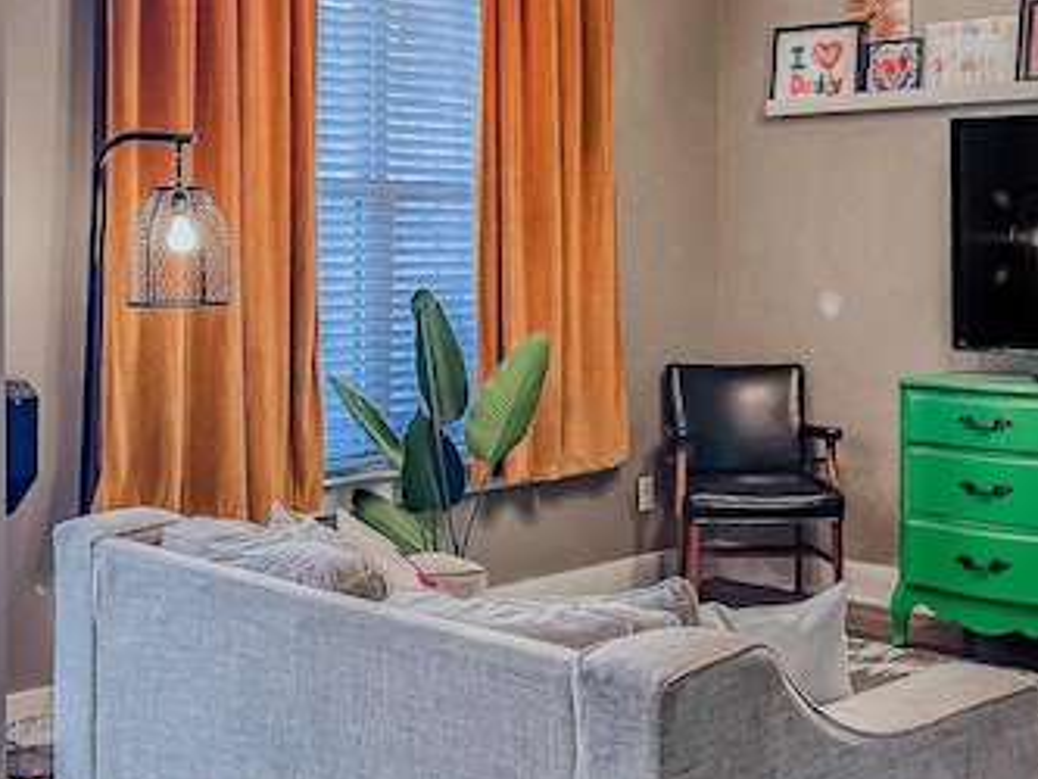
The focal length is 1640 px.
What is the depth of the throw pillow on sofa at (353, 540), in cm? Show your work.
Edges: (278, 502), (433, 589)
True size ≈ 34.9 cm
Size in the image = sqrt((433 - 278)^2 + (589 - 502)^2) = 178 px
Distance = focal length * true size / size in the image = 1640 * 34.9 / 178 = 321.6 cm
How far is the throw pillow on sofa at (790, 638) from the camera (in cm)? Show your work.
Edges: (701, 618), (847, 618)
True size ≈ 21.2 cm
Size in the image = 847 - 701 = 146 px
Distance = focal length * true size / size in the image = 1640 * 21.2 / 146 = 238.1 cm
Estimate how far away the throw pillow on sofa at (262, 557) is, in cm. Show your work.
Edges: (164, 528), (386, 586)
True size ≈ 37.6 cm
Size in the image = sqrt((386 - 164)^2 + (586 - 528)^2) = 229 px
Distance = focal length * true size / size in the image = 1640 * 37.6 / 229 = 269.3 cm
